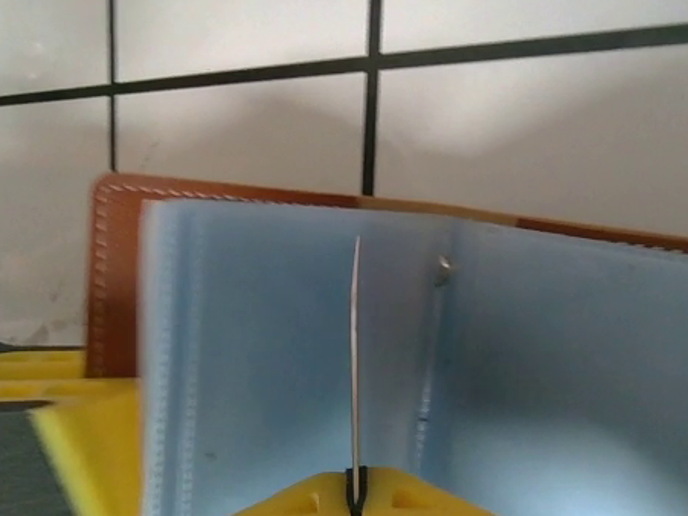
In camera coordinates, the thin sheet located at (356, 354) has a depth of 11.5 cm.
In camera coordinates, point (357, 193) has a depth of 15.5 cm.
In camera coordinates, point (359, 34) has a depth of 15.2 cm.
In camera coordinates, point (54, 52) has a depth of 21.9 cm.
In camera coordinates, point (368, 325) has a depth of 11.7 cm.
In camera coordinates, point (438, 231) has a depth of 12.4 cm.
